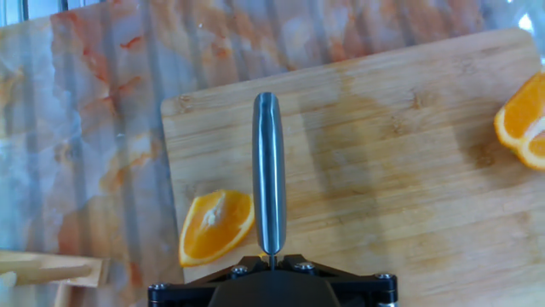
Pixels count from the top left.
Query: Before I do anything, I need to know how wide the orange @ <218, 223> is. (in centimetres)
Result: I'd estimate 5.1 centimetres.
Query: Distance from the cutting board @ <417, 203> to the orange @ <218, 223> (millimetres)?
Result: I get 162 millimetres.
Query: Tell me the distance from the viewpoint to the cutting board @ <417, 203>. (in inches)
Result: The depth is 12.5 inches.
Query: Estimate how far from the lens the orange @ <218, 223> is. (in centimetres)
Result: Its depth is about 28.5 centimetres.
